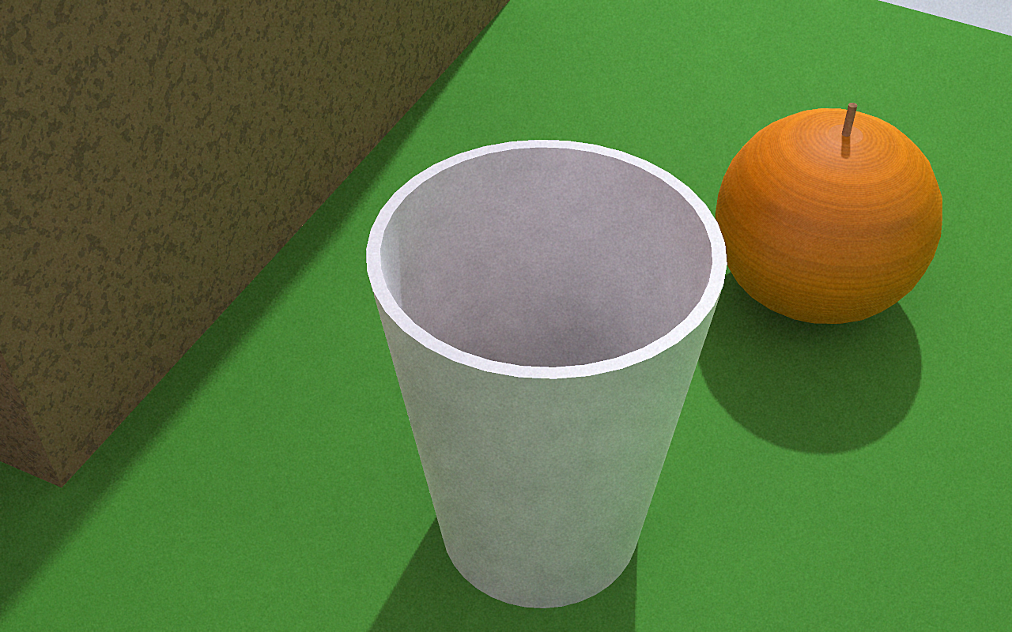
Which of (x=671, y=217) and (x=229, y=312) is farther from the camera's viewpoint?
(x=229, y=312)

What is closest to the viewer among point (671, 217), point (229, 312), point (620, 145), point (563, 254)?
point (671, 217)

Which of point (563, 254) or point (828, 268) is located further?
point (828, 268)

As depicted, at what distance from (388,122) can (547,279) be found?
0.172m

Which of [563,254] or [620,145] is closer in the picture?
[563,254]

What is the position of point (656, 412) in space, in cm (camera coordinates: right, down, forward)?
(3.2, 2.1, 25.0)

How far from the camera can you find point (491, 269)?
297mm

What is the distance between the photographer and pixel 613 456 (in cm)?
25.3

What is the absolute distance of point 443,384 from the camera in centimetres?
23.9

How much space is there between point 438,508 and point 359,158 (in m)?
0.184

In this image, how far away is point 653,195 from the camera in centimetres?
27.3

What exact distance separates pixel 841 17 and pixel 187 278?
310mm

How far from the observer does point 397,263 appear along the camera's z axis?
0.874 ft

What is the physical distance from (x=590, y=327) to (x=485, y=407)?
77 millimetres

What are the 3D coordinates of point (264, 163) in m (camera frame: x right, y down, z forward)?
(-0.078, -0.049, 0.380)

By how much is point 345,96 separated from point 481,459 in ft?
0.658

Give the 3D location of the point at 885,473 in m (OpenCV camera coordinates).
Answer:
(0.108, 0.045, 0.335)

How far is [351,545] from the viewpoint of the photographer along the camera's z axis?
1.045ft

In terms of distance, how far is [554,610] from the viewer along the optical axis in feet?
0.997

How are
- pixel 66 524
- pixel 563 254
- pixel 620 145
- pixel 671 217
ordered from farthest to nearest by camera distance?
pixel 620 145 > pixel 66 524 > pixel 563 254 > pixel 671 217

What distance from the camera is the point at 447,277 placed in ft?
0.949

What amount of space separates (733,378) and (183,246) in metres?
0.171

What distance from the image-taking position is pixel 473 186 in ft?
0.919
